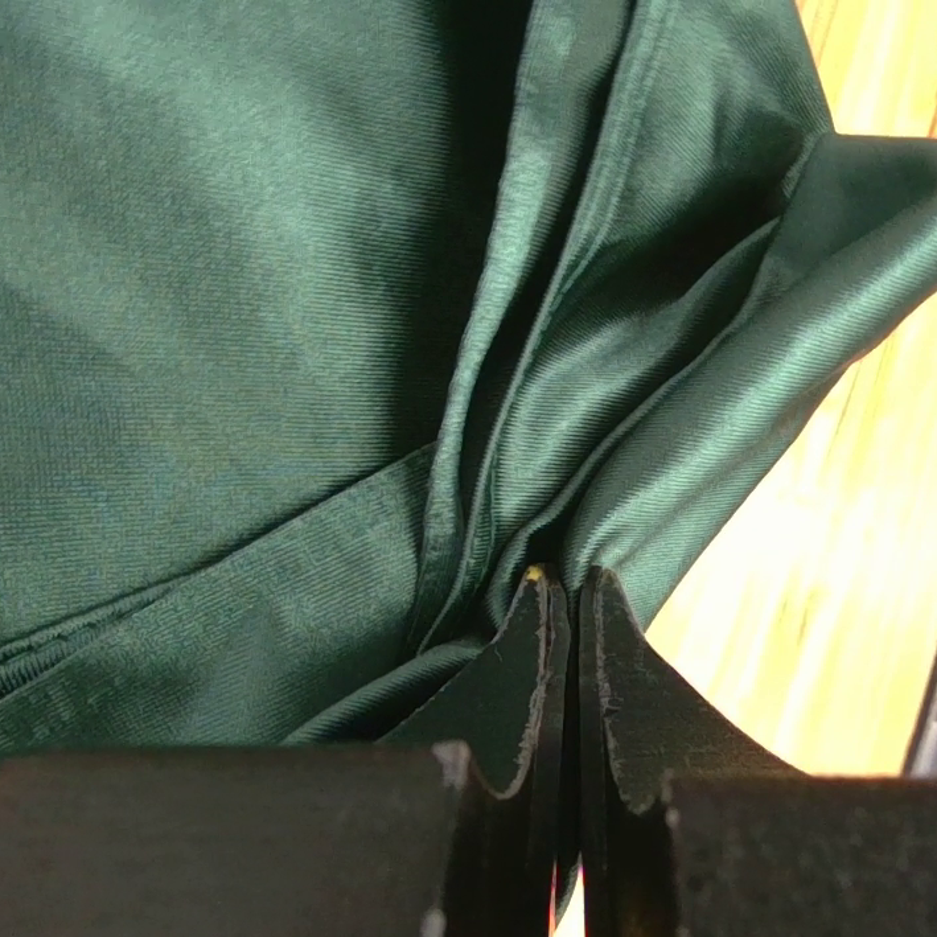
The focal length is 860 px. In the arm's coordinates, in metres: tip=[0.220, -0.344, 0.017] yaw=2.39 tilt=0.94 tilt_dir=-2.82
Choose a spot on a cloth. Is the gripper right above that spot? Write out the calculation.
Cloth: pixel (276, 312)
Where the gripper would land: (539, 581)
Offset right in the image ≈ -0.047 m
Offset up in the image ≈ 0.046 m
Image right, in the arm's axes = (cos(yaw), sin(yaw)) = (cos(2.39), sin(2.39)) = (-0.731, 0.683)
Image up, in the arm's axes = (-sin(yaw), cos(yaw)) = (-0.683, -0.731)
Move = offset right × image right + offset up × image up = -0.047 × (-0.731, 0.683) + 0.046 × (-0.683, -0.731) = (0.003, -0.066) m
New position = tip + move = (0.220, -0.344) + (0.003, -0.066) = (0.223, -0.410) m
Distance to move = √(0.003² + (-0.066)²) = 0.066 m
Lined up (within 0.02 m)? 0.066 ≥ 0.02, so no
